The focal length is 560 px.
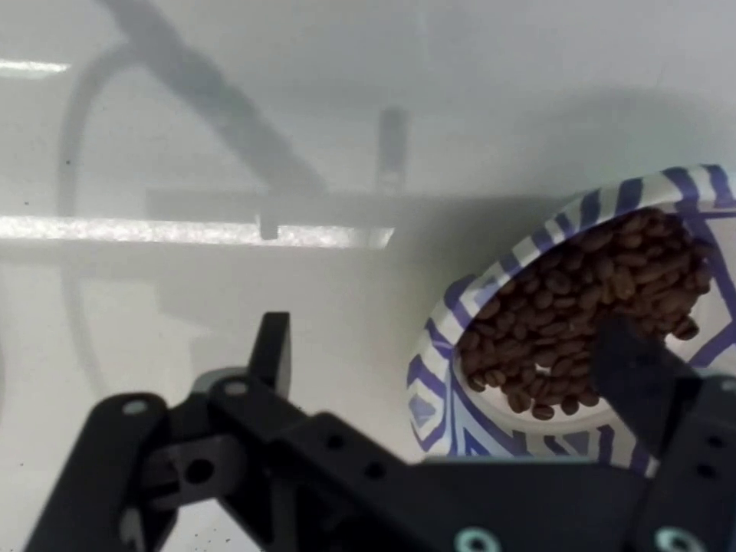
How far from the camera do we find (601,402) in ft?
0.84

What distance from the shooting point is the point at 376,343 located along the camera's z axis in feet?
0.71

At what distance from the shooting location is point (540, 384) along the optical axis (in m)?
0.24

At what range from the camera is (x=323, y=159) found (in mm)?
182

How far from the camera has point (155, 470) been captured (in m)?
0.10

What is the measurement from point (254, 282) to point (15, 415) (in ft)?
0.34

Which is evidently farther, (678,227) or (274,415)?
(678,227)

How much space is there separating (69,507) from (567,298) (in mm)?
174

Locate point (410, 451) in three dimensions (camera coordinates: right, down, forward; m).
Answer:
(0.018, 0.076, 0.247)

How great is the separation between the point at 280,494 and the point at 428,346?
3.96 inches

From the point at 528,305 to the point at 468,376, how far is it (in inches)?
1.62

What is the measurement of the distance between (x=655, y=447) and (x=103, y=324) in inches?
6.74

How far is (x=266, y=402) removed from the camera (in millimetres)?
111

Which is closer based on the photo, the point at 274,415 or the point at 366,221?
the point at 274,415

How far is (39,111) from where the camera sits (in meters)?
0.16

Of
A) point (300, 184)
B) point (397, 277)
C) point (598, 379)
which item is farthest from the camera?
point (397, 277)

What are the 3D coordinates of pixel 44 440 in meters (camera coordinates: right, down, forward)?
(-0.125, 0.064, 0.210)

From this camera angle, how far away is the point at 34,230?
174 millimetres

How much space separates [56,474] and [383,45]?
0.20 meters

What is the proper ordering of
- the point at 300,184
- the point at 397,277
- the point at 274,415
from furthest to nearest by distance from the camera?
the point at 397,277, the point at 300,184, the point at 274,415

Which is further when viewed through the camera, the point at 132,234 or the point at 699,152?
the point at 699,152

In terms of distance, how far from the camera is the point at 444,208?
0.20 meters

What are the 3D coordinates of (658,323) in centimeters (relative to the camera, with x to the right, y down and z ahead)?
(11.4, 1.9, 23.0)
